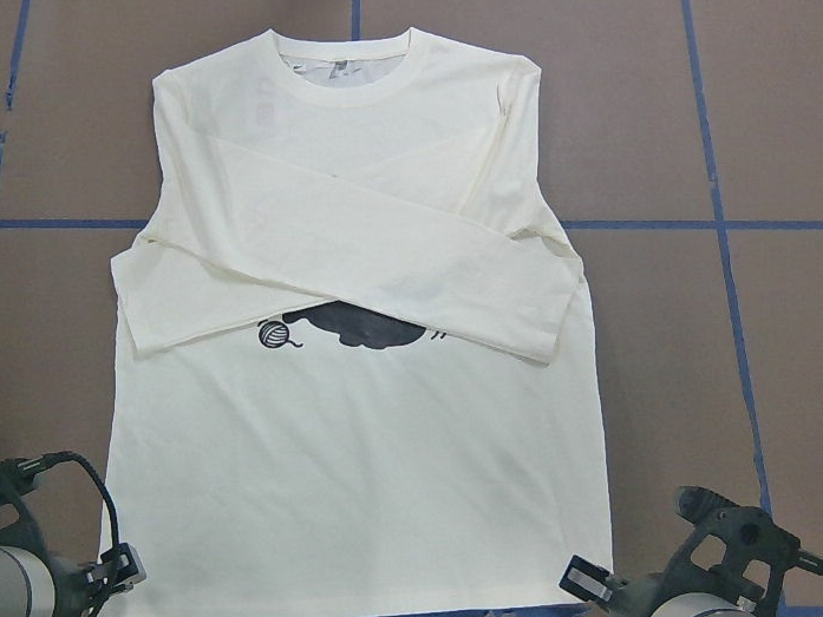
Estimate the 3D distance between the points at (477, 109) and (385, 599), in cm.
54.7
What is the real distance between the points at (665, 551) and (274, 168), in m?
0.57
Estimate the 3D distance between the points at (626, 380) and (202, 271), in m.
0.46
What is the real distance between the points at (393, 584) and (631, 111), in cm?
59.5
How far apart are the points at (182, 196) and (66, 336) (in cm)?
19.3
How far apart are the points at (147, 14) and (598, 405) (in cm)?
69.3
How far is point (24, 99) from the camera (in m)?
0.95
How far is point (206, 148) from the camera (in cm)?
92.7
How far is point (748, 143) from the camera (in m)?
0.94
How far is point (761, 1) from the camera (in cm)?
101.9
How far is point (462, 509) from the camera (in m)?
0.79
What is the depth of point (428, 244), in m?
0.88
